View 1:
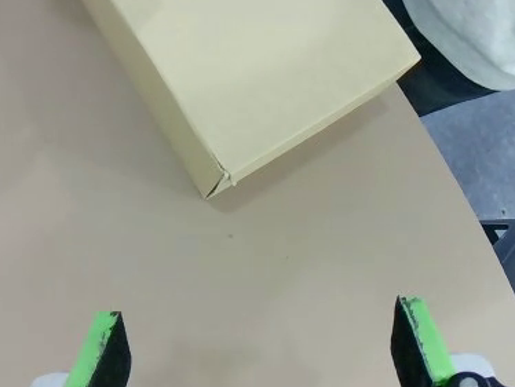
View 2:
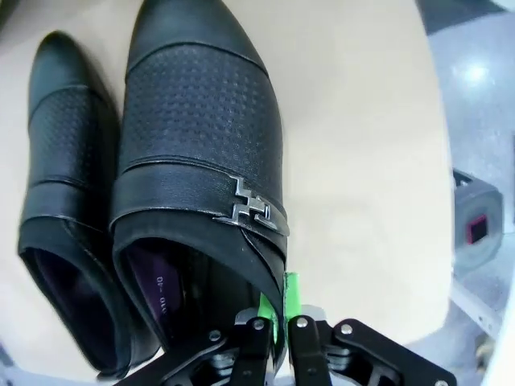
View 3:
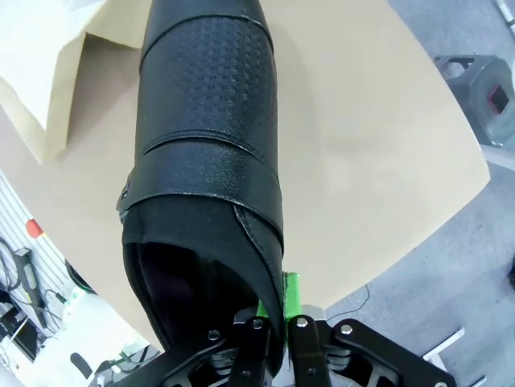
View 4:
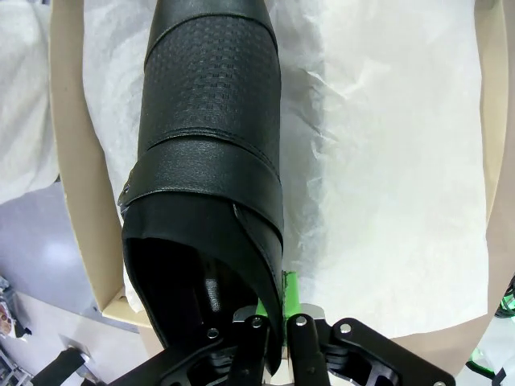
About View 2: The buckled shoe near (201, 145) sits 11.6 cm from the camera.
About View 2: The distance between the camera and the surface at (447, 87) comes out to 100.8 cm.
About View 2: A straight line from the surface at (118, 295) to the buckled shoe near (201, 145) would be 10.7 cm long.
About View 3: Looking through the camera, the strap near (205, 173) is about 9.6 cm away.
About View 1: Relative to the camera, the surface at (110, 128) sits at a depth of 47.3 cm.
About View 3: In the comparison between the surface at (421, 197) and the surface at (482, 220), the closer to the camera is the surface at (421, 197).
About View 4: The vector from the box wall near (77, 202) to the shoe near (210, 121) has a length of 19.8 cm.
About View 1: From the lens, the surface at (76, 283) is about 44.3 cm away.
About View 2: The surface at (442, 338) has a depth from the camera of 125.6 cm.
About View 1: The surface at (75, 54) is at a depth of 47.6 cm.
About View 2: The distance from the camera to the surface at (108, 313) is 16.5 cm.
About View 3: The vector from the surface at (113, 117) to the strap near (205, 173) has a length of 30.4 cm.
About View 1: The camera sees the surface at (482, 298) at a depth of 53.8 cm.
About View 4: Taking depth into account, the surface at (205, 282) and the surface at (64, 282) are 233.1 cm apart.
